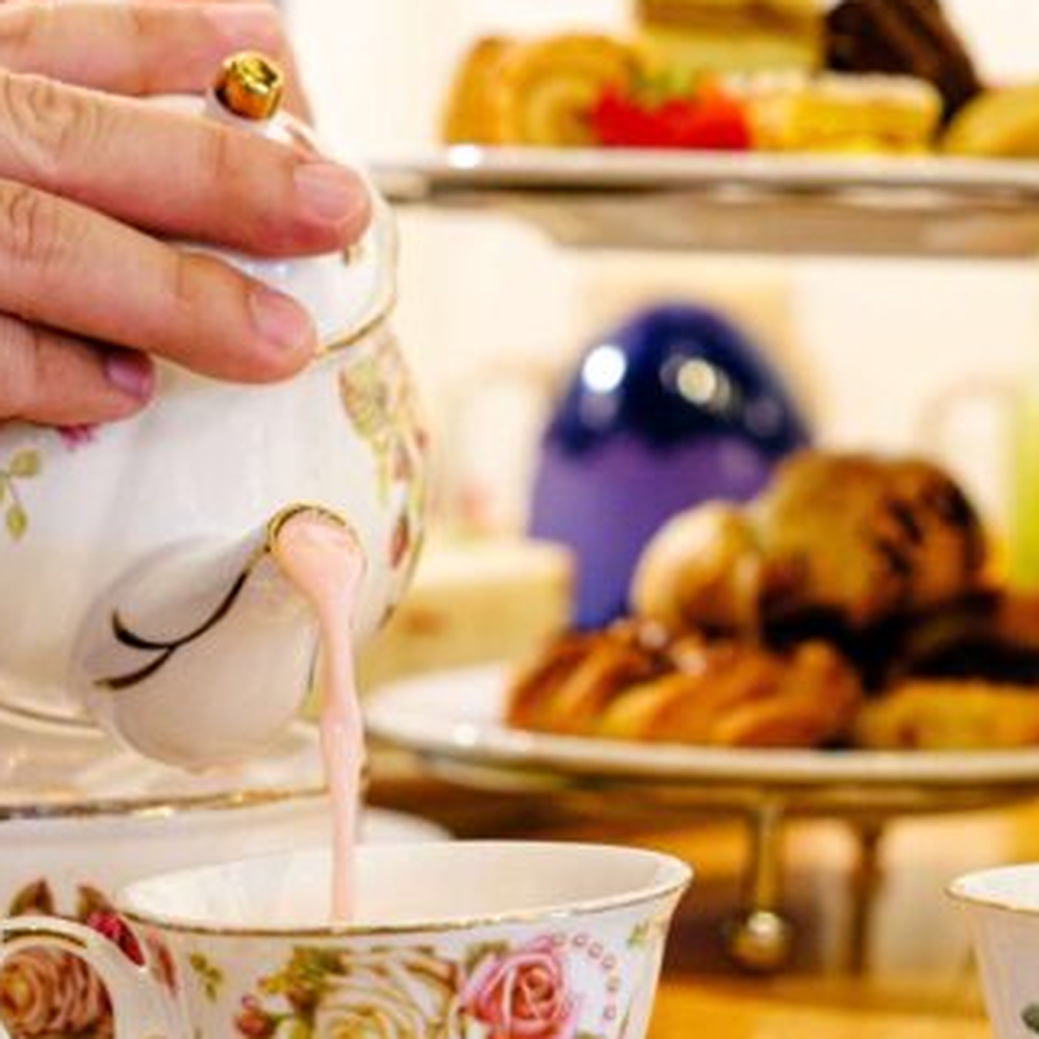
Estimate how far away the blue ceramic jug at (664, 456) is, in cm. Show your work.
Opposite edges: (534, 538), (754, 342)
Actual size ≈ 11.1 cm
Size in pixels = sqrt((754 - 534)^2 + (538 - 342)^2) = 295 px
Focal length ≈ 4590 px
Distance = focal length * actual size / size in pixels = 4590 * 11.1 / 295 = 172.7 cm
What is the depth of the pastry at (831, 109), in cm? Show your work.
Opposite edges: (744, 111), (941, 115)
Actual size ≈ 5.4 cm
Size in pixels = sqrt((941 - 744)^2 + (115 - 111)^2) = 197 px
Distance = focal length * actual size / size in pixels = 4590 * 5.4 / 197 = 125.8 cm
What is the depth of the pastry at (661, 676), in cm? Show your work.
Opposite edges: (523, 671), (862, 700)
Actual size ≈ 8.8 cm
Size in pixels = sqrt((862 - 523)^2 + (700 - 671)^2) = 340 px
Distance = focal length * actual size / size in pixels = 4590 * 8.8 / 340 = 118.8 cm
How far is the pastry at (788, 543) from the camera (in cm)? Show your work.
Opposite edges: (636, 567), (988, 536)
Actual size ≈ 9.6 cm
Size in pixels = sqrt((988 - 636)^2 + (567 - 536)^2) = 353 px
Distance = focal length * actual size / size in pixels = 4590 * 9.6 / 353 = 124.8 cm
